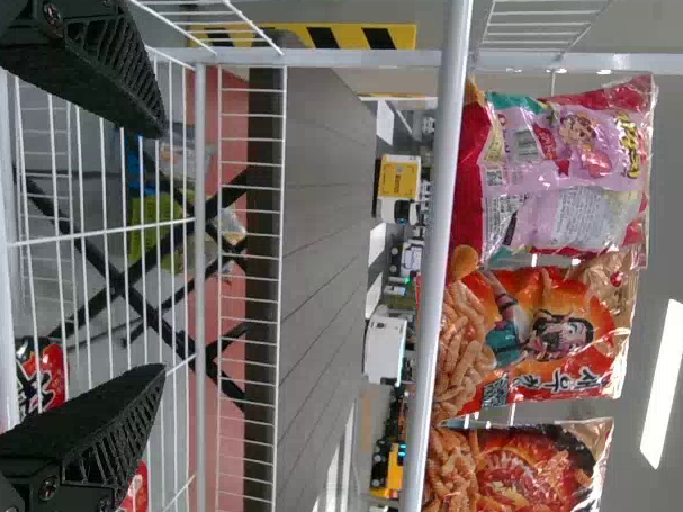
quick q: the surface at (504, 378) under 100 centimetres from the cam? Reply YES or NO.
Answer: YES
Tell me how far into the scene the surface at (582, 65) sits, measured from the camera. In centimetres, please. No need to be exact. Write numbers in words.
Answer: forty-one centimetres
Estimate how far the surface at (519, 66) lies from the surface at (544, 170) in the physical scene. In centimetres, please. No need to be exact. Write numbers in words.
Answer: ten centimetres
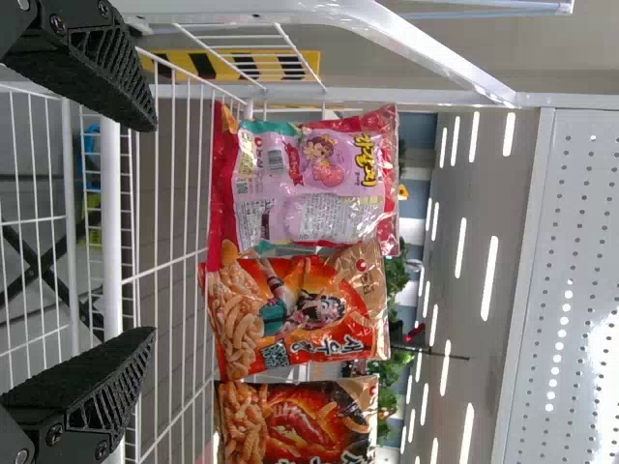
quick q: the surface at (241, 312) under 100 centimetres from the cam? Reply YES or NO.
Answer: YES
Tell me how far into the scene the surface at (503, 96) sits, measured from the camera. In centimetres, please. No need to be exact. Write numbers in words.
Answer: thirty-nine centimetres
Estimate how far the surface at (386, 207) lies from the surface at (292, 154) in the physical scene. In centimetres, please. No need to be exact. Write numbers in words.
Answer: thirteen centimetres
